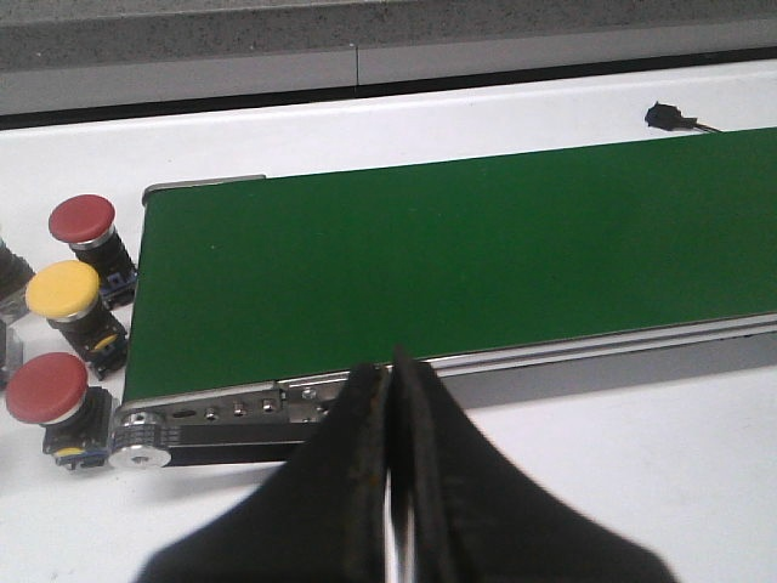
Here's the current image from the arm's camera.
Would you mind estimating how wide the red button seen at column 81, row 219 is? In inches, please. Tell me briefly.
1.5 inches, roughly.
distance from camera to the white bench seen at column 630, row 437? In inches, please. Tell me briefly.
About 14.3 inches.
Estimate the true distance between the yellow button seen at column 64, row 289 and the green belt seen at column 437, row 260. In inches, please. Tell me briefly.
Looks like 8.3 inches.
